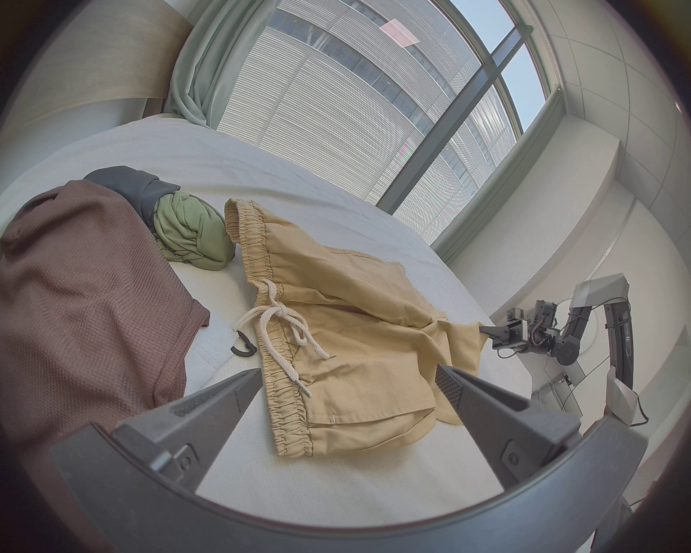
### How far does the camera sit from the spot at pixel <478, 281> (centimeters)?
approximately 168.1 centimeters

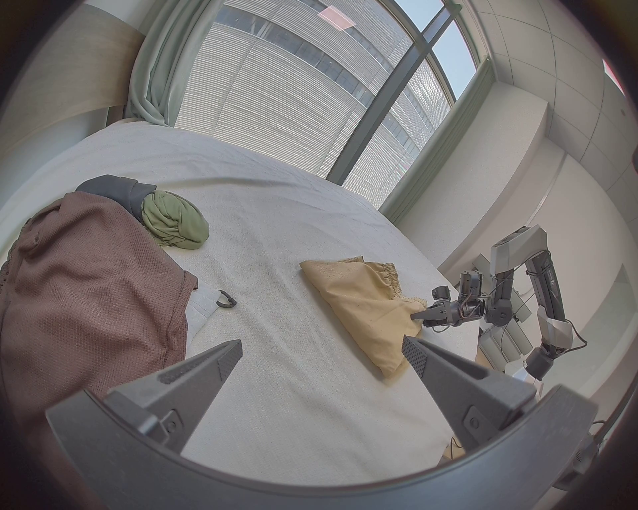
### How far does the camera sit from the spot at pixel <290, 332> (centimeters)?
approximately 22.7 centimeters

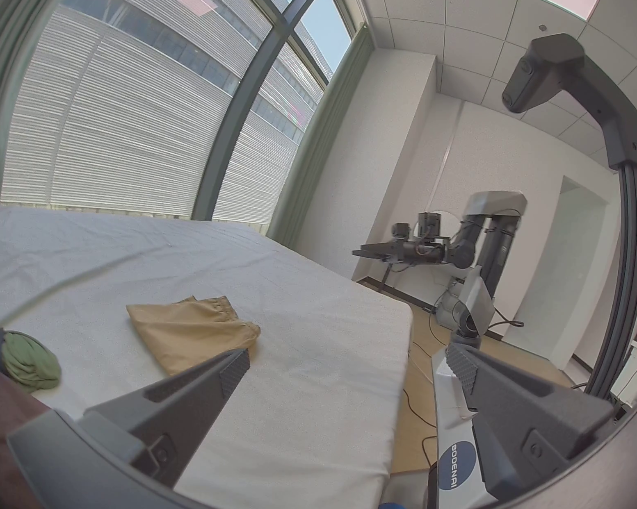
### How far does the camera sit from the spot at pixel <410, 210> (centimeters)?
approximately 246.6 centimeters

